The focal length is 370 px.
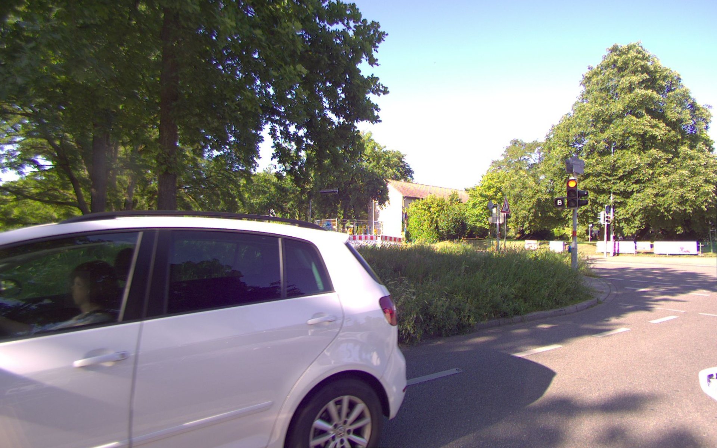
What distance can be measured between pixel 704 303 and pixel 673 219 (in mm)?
24270

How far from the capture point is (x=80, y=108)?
7.79 metres

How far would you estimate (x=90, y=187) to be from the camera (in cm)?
1191

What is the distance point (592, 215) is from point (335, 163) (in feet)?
97.1

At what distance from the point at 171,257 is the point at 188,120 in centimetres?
401

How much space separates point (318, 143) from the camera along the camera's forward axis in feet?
21.8

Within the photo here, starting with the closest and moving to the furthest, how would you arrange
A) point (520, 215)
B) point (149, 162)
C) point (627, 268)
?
1. point (149, 162)
2. point (627, 268)
3. point (520, 215)

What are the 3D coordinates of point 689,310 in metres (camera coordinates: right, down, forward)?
(6.40, 1.57, 7.17)

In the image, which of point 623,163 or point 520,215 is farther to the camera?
point 520,215

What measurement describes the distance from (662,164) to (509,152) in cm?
3134

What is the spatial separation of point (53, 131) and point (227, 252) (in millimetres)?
22378

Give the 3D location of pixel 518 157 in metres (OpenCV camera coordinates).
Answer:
(23.37, -9.89, 54.80)

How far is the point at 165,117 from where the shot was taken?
552 cm

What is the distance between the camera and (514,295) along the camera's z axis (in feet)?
23.8

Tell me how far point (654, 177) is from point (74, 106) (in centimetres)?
3191

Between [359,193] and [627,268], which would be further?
[359,193]

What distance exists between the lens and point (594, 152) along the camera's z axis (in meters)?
28.9

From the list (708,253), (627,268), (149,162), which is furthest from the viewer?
(708,253)

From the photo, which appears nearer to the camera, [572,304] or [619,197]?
[572,304]

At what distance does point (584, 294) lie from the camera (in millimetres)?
8936

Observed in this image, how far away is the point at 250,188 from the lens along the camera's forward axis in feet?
162

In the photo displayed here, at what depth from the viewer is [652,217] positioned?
1076 inches

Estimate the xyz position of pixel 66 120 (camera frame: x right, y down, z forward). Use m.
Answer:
(-5.80, -2.01, 7.24)
